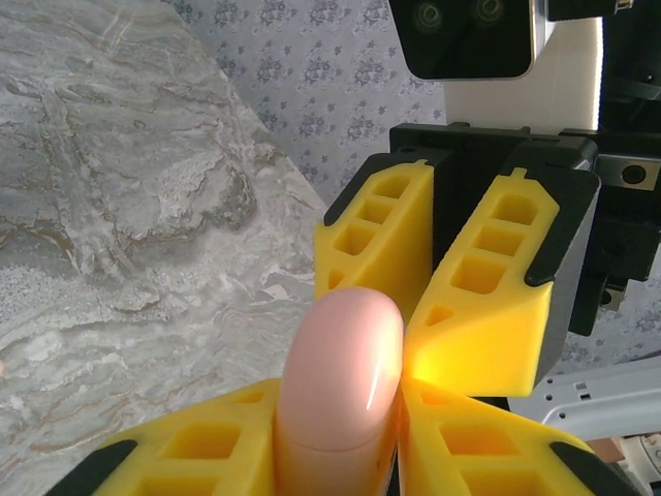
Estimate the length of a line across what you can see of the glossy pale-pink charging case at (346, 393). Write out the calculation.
Physical size ≈ 2.1 cm
Edges: (280, 387), (396, 398)
Apparent size = √((396 − 280)² + (398 − 387)²) = 117 px
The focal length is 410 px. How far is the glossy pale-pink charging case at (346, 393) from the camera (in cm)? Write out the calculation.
Depth = focal length × physical size / apparent size = 410 × 2.1 / 117 = 7.4 cm
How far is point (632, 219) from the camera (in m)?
0.125
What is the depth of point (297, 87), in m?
0.680
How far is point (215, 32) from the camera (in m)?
0.693
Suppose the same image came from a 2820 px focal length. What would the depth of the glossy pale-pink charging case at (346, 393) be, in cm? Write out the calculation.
Depth = focal length × physical size / apparent size = 2820 × 2.1 / 117 = 50.6 cm
